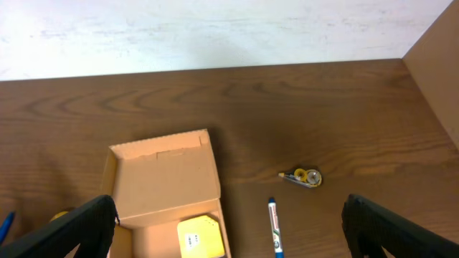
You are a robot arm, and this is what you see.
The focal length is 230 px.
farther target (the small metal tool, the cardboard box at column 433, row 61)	the cardboard box
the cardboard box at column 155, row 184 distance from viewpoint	43.5 cm
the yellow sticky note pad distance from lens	44.5 cm
